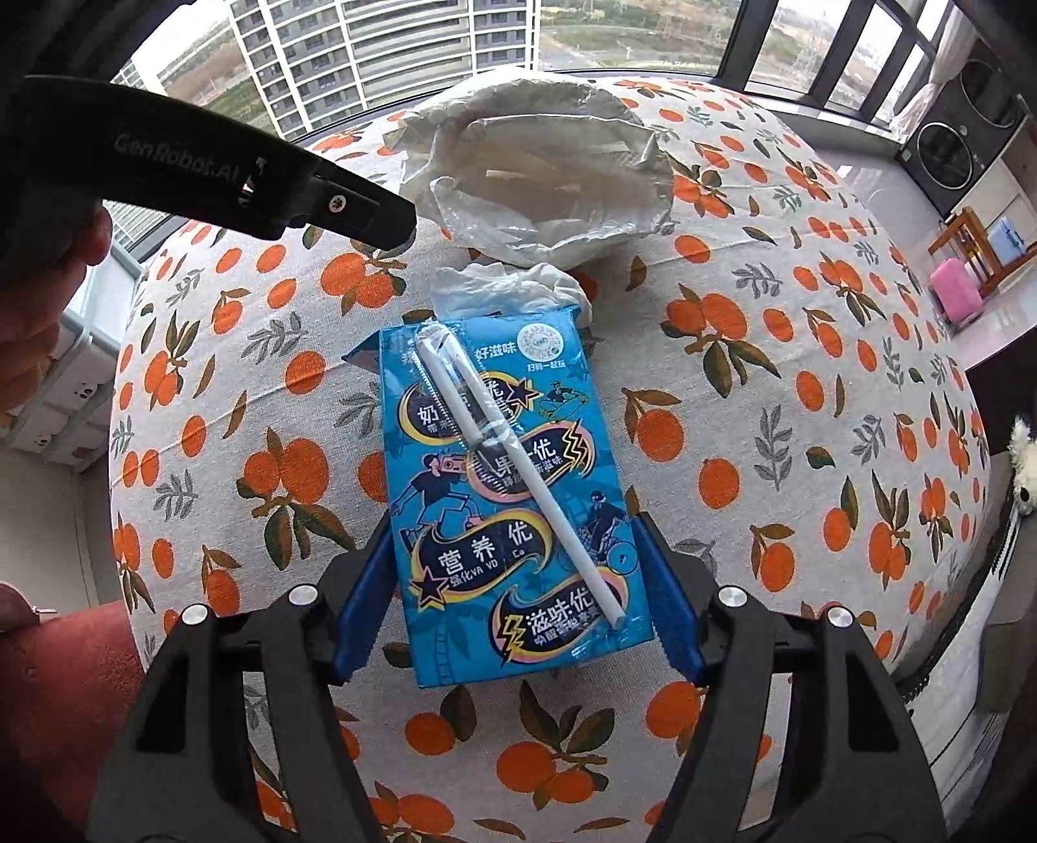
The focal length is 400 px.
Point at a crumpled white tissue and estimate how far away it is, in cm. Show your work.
Location: (512, 286)
Edges: (428, 288), (587, 297)
Size in pixels = √((587 - 428)² + (297 - 288)²) = 159 px
True size ≈ 5.8 cm
Distance from the camera = focal length × true size / size in pixels = 400 × 5.8 / 159 = 14.6 cm
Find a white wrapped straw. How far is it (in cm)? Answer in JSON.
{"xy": [553, 511], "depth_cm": 9.9}
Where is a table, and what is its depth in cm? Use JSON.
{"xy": [811, 403], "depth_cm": 16.2}
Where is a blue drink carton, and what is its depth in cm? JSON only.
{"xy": [512, 513], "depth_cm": 10.0}
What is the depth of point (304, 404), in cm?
15.8
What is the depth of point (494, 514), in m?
0.099
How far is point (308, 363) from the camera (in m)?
0.164
